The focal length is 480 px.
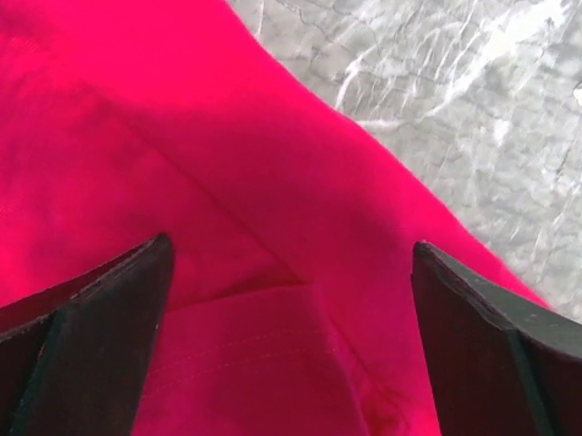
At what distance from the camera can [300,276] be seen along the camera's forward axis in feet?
0.562

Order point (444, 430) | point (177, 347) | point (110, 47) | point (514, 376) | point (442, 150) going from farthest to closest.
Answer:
point (442, 150), point (177, 347), point (110, 47), point (444, 430), point (514, 376)

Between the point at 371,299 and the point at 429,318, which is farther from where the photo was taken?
the point at 371,299

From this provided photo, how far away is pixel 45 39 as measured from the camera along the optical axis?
135 mm

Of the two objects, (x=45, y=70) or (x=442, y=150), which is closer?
(x=45, y=70)

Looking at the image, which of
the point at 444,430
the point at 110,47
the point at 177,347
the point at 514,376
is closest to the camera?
the point at 514,376

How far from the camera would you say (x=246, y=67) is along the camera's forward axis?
14.8 cm

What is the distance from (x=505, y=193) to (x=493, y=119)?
0.032m

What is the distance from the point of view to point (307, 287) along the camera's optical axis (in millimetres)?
172

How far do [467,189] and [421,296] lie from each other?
0.073 m

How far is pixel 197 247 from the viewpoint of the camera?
16.0cm

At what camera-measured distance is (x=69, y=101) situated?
0.141 metres

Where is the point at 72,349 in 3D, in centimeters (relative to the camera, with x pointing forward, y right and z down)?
(9.3, -4.1, 2.5)

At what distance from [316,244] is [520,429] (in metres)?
0.101

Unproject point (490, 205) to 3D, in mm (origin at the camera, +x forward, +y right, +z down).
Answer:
(196, 84, -5)

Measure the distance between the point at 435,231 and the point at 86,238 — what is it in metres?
0.122

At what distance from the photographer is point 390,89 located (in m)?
0.172

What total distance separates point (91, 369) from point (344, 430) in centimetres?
10.9

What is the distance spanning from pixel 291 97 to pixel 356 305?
78mm

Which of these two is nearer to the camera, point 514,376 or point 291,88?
point 514,376

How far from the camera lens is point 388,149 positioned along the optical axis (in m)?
0.176

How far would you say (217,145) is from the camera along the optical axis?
15.0 centimetres

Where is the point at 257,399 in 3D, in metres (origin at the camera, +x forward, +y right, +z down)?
(0.171, -0.012, 0.064)
